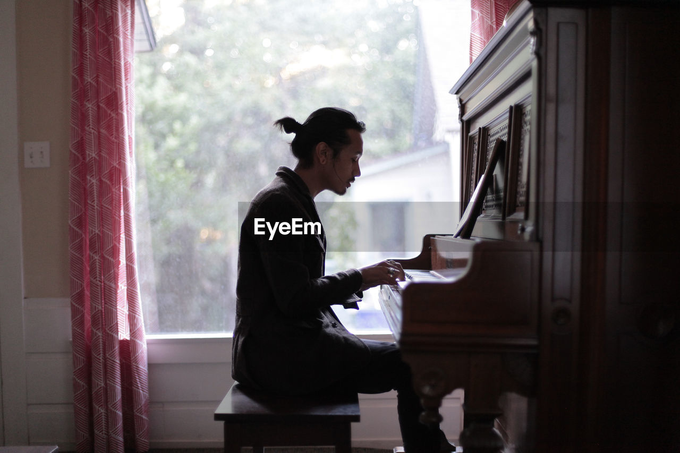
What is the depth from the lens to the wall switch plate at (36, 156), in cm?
244.7
